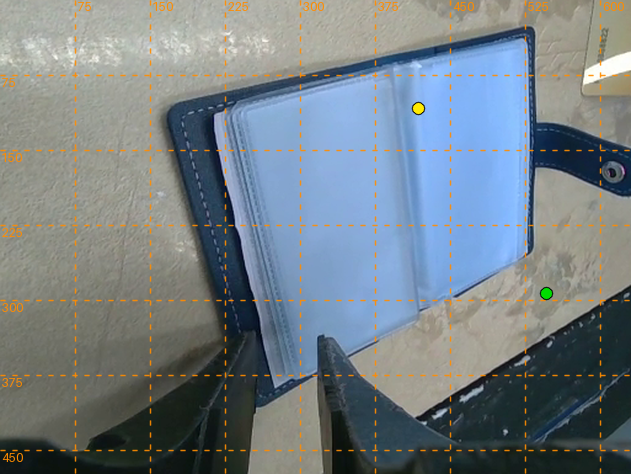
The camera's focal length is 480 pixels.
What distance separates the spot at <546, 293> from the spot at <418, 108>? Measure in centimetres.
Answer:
That's roughly 15.5 cm.
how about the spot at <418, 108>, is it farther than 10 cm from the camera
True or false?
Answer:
true
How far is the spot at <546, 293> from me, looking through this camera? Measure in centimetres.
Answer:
Estimated at 26.8 cm.
